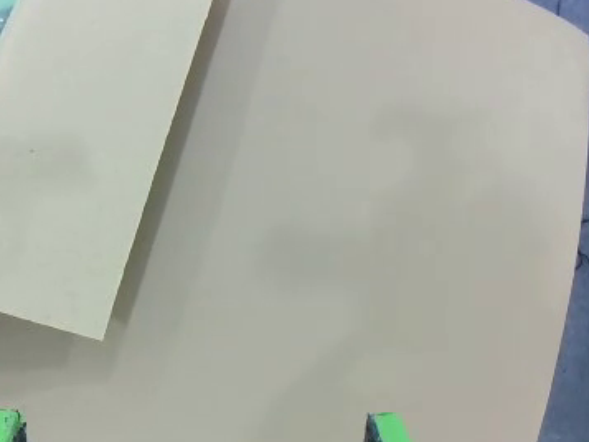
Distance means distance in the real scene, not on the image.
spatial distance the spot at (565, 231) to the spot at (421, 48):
0.20 meters
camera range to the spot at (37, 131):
0.34 meters
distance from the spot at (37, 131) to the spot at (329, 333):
0.25 meters
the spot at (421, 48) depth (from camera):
0.50 meters
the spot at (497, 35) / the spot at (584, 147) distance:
0.13 meters
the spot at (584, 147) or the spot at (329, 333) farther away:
the spot at (584, 147)
